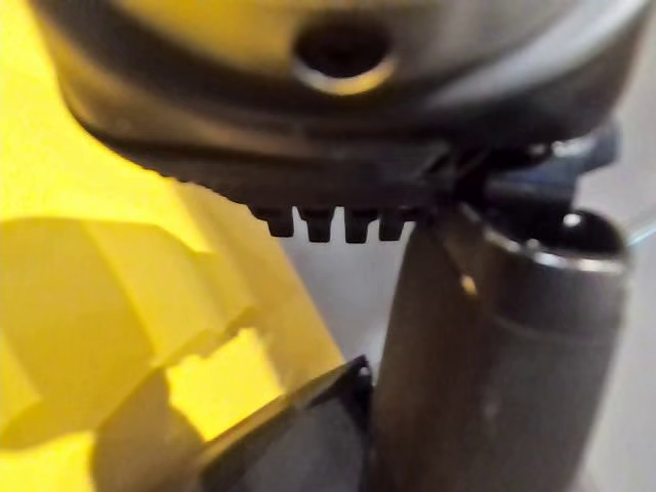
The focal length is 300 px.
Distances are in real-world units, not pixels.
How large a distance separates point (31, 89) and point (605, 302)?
0.217 meters

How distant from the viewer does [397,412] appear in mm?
74

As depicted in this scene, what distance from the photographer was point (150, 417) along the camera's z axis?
113mm

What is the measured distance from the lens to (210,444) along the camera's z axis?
13.2cm

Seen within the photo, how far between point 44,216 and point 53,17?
10.6cm

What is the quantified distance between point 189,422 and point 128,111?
0.126 m

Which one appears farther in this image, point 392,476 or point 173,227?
point 173,227

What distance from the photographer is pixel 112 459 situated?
0.307 feet

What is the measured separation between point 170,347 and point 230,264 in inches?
4.11

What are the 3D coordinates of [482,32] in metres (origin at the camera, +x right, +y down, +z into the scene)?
(0.017, -0.027, 0.036)

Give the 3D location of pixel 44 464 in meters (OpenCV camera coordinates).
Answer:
(-0.077, 0.052, 0.077)

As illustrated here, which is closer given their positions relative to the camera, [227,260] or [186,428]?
[186,428]

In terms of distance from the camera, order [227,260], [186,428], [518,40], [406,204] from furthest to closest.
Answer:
[227,260] > [186,428] > [406,204] > [518,40]

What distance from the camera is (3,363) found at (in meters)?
0.080

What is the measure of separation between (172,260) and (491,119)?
0.568ft

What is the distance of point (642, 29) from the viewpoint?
3.7 cm

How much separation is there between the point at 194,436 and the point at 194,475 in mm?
18

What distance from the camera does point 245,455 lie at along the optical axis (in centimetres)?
11.9

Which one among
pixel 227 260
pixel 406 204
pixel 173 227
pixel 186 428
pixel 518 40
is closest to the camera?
pixel 518 40

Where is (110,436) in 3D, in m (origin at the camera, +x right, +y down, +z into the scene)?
(-0.073, 0.055, 0.097)

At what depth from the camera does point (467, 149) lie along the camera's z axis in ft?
0.158

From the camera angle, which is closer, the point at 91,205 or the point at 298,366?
the point at 91,205

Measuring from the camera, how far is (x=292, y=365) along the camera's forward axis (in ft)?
0.827
